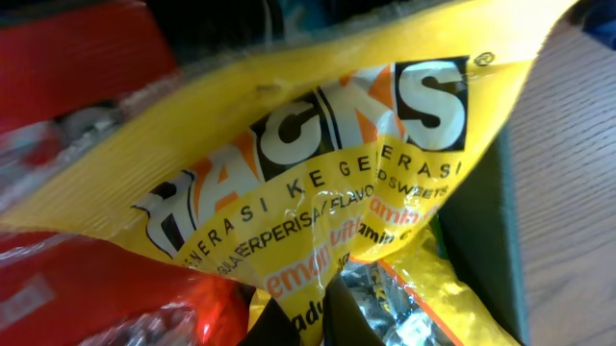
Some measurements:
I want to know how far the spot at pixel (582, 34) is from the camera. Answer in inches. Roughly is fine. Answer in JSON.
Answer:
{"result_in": 6}
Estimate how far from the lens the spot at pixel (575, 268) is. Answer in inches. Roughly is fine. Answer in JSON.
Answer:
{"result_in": 8}
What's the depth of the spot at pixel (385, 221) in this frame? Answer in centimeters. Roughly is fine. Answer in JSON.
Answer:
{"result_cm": 8}
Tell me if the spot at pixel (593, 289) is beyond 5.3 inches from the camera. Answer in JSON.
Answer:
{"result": true}
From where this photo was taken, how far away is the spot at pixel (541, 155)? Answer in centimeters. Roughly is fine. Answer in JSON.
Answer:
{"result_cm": 17}
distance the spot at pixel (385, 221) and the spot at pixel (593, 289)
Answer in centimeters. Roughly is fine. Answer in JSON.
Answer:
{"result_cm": 23}
